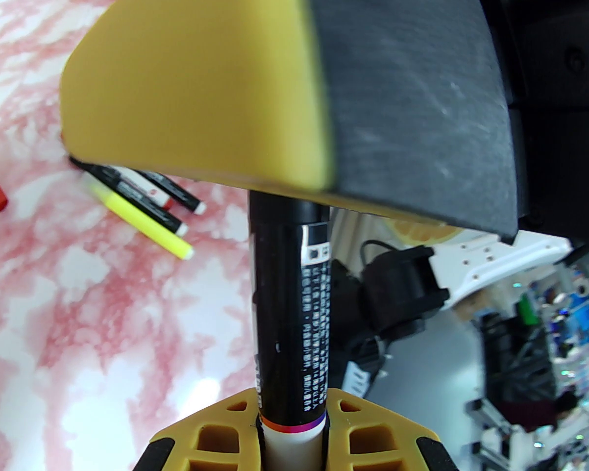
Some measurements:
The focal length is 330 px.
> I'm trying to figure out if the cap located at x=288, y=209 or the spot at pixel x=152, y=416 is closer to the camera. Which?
The cap located at x=288, y=209
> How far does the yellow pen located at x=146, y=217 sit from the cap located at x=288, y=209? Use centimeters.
26.6 cm
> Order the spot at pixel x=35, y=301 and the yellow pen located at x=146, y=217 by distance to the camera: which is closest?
The spot at pixel x=35, y=301
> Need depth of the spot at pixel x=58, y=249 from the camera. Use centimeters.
22.0 cm
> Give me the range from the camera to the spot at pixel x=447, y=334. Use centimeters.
63.5 cm
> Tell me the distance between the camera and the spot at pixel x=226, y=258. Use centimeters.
34.5 cm
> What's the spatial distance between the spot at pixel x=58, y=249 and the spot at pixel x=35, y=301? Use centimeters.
5.1 cm
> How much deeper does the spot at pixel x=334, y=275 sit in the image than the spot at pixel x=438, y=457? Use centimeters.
37.7 cm
